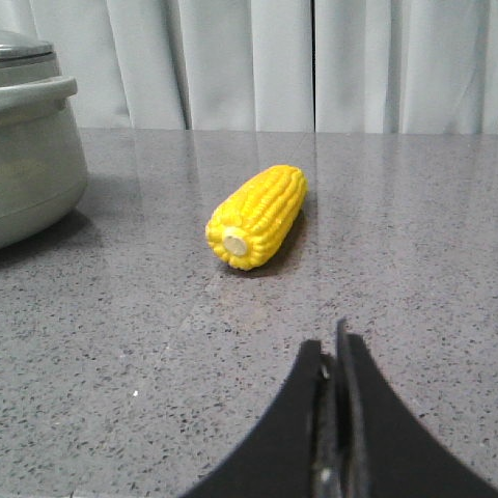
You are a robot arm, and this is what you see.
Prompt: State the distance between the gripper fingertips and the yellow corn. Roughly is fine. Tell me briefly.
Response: 23 centimetres away.

